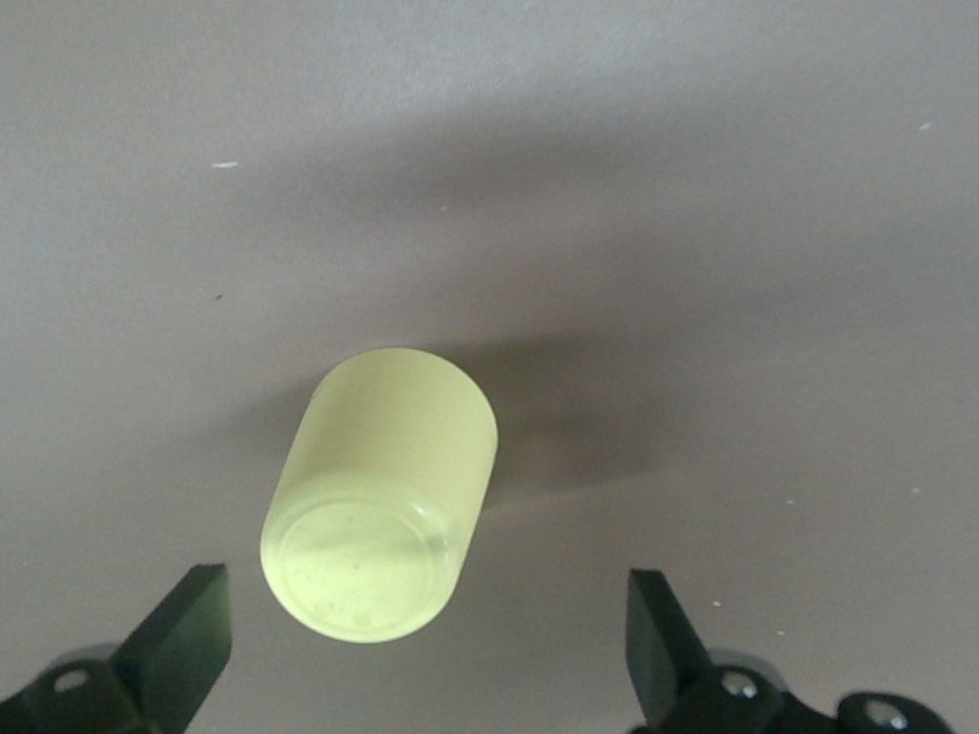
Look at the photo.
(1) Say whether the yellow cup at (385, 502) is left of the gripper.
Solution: yep
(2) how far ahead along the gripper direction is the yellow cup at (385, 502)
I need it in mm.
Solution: about 18 mm
